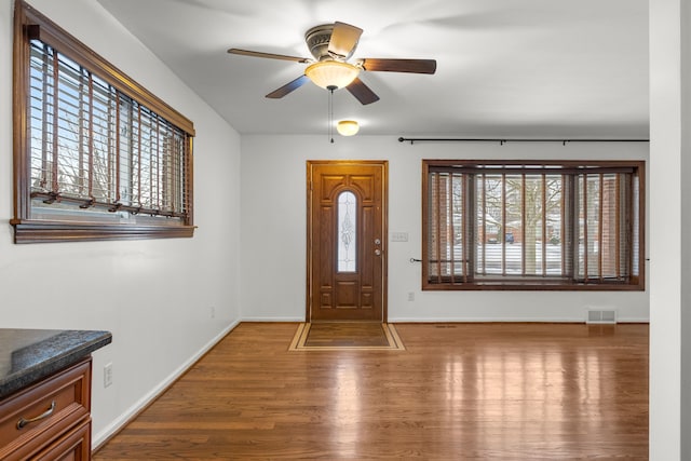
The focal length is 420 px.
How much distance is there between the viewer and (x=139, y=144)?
8.91 feet

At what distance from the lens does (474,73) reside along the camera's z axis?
10.4ft

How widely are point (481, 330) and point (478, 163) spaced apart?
2.05m

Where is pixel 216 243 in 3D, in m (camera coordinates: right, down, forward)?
(-1.33, 0.13, 4.32)

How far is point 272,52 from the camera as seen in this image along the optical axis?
2795mm

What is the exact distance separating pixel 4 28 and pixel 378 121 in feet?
11.3

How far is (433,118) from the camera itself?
176 inches

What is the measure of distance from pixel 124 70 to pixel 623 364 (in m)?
4.47

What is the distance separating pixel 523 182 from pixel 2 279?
5.21 m

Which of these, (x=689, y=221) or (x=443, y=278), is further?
(x=443, y=278)

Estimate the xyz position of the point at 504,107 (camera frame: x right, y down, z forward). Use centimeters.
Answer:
(154, -119, 405)

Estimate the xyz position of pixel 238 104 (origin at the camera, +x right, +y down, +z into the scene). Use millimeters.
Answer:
(-1023, -1203, 3986)

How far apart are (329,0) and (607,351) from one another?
4.00 meters

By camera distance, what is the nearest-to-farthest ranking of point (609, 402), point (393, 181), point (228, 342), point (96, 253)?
point (96, 253)
point (609, 402)
point (228, 342)
point (393, 181)

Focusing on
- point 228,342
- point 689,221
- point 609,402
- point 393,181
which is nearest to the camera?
point 689,221

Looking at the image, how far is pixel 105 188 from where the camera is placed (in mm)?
2338

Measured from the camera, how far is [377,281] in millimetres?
5336

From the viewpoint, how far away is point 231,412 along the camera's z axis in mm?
2680

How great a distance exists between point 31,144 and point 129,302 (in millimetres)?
1130

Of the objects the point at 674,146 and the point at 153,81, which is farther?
the point at 153,81

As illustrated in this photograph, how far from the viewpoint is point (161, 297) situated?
300 cm

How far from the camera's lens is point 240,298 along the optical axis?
207 inches

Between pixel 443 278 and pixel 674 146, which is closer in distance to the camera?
pixel 674 146
